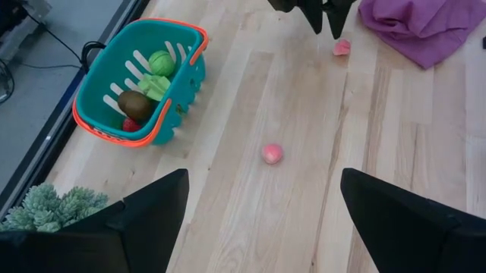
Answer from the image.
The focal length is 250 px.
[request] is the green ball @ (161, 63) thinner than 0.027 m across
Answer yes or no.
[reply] No
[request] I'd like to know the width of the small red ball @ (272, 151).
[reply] 0.032 m wide.
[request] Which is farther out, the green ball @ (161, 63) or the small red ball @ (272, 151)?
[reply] The green ball lies farther out.
